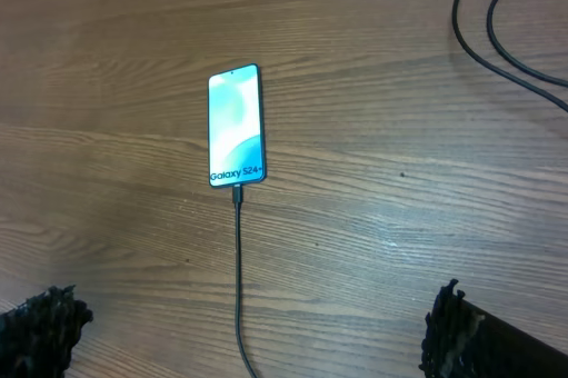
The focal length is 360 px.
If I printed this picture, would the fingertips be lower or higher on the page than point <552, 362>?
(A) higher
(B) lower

(A) higher

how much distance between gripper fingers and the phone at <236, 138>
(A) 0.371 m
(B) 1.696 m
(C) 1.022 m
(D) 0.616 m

(A) 0.371 m

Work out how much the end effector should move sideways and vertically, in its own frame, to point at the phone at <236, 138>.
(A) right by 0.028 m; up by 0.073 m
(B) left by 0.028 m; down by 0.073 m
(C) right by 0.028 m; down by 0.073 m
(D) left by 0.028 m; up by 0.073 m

(B) left by 0.028 m; down by 0.073 m

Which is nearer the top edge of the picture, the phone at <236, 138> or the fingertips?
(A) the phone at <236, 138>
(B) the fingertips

(A) the phone at <236, 138>

